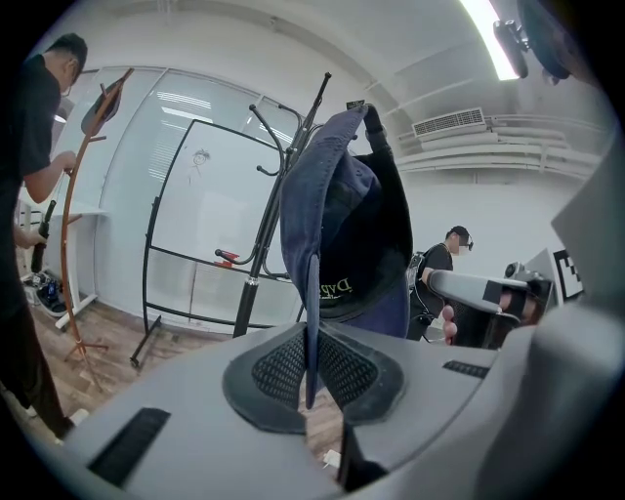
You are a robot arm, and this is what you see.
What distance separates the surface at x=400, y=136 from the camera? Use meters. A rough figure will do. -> 1.85 m
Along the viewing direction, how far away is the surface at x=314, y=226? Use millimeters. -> 98 mm
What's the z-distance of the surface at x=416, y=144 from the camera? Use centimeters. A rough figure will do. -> 178 cm
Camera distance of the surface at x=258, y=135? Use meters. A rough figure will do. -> 1.09 m
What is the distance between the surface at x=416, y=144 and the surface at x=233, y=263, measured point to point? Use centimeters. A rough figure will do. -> 296 cm
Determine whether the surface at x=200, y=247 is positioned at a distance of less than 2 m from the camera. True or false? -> true
